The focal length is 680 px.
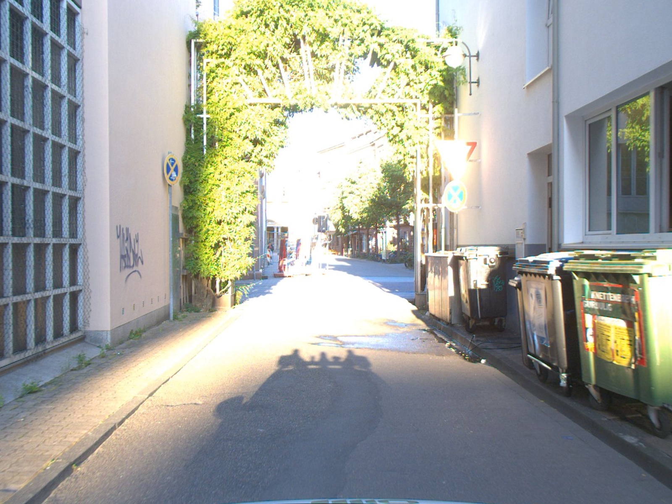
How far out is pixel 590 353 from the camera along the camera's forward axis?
5.98 m

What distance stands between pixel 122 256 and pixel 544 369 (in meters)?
6.12

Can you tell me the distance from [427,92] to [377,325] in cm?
551

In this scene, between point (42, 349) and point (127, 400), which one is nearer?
point (127, 400)

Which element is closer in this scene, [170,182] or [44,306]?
[44,306]

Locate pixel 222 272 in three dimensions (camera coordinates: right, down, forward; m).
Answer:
(-2.55, 0.43, 15.19)

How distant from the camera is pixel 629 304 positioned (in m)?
5.39

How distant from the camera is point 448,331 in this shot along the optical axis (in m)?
12.1

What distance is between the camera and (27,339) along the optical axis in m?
7.44

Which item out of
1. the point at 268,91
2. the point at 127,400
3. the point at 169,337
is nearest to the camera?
the point at 127,400

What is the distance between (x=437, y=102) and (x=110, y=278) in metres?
9.04

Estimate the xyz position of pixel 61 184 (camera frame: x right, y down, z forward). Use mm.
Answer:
(-3618, -850, 8914)

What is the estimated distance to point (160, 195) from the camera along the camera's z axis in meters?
12.6

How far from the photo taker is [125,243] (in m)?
10.1

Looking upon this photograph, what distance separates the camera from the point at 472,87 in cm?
1430

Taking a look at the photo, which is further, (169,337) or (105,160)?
(169,337)

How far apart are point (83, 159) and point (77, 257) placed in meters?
1.30

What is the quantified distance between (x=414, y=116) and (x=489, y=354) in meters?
7.63

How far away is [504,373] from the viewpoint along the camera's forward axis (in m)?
8.45

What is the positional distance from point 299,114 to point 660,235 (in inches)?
427

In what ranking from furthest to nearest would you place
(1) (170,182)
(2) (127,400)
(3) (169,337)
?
(1) (170,182) → (3) (169,337) → (2) (127,400)

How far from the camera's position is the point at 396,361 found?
9.23 m

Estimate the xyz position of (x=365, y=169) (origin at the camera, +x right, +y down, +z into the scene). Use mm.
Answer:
(3396, -9062, 78335)
